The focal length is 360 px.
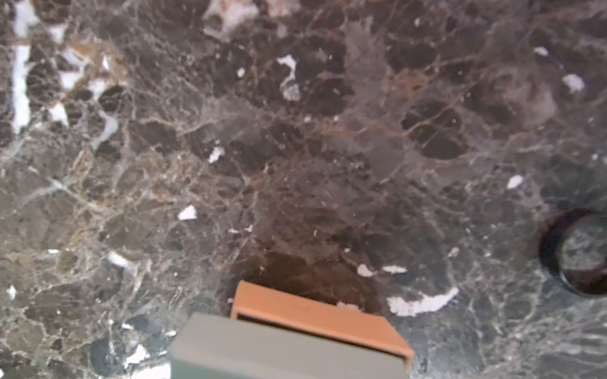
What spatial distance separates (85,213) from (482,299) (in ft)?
0.43

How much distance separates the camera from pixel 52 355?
0.391 feet

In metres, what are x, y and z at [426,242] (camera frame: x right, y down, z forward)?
(0.038, 0.016, 0.117)

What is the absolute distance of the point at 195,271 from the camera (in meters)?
0.12

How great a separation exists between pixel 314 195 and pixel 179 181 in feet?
0.14

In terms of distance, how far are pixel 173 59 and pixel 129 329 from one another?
0.281ft

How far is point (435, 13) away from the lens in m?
0.12

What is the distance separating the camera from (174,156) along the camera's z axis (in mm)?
117

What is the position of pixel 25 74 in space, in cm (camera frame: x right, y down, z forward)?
(-9.1, -3.5, 11.6)

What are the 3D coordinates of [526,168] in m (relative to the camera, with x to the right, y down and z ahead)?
(0.065, -0.005, 0.116)

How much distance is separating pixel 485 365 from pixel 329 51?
10.4 cm

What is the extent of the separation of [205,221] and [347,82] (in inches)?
2.36

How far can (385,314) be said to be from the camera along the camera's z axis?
0.12 metres

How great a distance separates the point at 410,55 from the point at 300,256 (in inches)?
2.53

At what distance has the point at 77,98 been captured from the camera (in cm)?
11.6

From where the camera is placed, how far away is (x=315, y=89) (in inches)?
4.55

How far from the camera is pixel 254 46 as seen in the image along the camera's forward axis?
0.12 metres

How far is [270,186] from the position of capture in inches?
4.59
